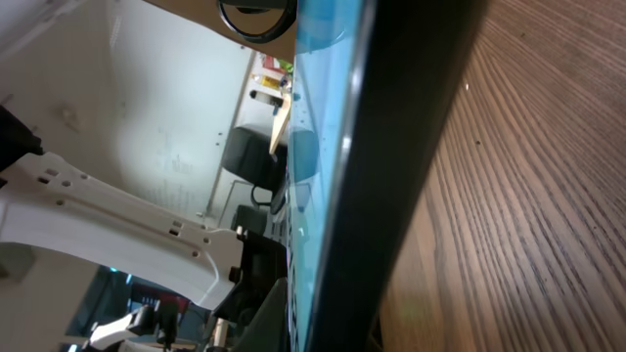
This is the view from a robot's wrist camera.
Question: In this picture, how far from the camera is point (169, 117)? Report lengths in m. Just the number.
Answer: 2.74

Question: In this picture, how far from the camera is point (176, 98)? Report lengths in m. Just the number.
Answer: 2.62

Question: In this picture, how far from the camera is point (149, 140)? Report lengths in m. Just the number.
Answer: 2.90

